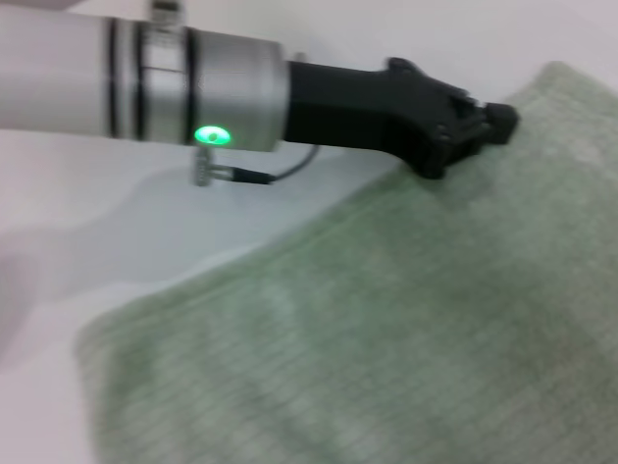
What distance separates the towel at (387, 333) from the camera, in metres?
0.316 m.
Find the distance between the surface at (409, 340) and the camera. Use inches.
12.2 in.
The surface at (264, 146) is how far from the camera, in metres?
0.318 m.
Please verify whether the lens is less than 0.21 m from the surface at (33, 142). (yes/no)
No.
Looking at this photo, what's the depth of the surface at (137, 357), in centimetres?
34.1 cm.
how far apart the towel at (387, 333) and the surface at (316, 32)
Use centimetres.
28.3 cm.
